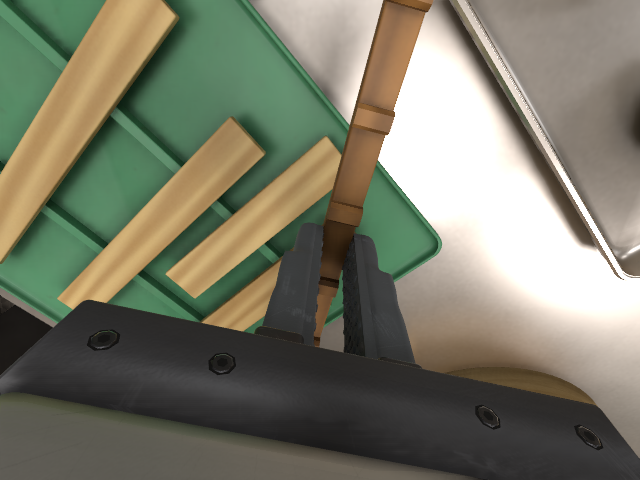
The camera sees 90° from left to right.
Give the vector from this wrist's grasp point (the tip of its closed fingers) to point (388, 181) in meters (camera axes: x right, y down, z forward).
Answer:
(0.040, -0.043, 0.065)

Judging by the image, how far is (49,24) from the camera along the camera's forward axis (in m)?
0.186

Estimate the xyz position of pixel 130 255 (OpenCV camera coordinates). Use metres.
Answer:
(-0.144, 0.012, 0.242)

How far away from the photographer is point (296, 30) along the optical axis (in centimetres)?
18.5

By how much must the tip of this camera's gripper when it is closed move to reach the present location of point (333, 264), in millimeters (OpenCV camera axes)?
(0, 9, 1)

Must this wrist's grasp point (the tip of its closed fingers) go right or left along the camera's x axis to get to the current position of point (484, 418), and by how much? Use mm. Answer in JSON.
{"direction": "right", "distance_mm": 24}

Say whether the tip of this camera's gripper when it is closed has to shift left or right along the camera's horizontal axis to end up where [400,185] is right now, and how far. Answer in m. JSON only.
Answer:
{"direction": "right", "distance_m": 0.050}

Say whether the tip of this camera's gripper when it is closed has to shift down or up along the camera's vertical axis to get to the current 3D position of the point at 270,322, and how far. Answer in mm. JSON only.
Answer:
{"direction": "down", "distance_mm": 19}

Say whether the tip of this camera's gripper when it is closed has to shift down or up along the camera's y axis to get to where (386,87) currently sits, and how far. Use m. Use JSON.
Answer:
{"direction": "up", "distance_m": 0.059}

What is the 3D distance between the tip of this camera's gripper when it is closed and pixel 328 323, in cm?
14.0

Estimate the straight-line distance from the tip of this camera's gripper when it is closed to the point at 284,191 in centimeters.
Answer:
7.9

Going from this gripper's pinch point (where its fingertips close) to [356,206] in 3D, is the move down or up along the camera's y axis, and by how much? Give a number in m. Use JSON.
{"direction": "up", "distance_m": 0.018}

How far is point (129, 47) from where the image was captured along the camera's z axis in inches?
6.98

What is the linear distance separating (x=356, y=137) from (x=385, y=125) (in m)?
0.012

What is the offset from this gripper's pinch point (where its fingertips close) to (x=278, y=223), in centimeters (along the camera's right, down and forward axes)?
(-3.6, -1.5, 7.3)

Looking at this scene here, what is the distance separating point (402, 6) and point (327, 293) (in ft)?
0.384

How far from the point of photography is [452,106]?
0.199 metres

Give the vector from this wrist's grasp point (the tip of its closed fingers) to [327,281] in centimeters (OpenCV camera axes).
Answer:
(-0.3, 1.7, 0.2)

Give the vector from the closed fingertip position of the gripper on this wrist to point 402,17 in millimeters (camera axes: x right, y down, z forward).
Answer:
(21, -77, -47)
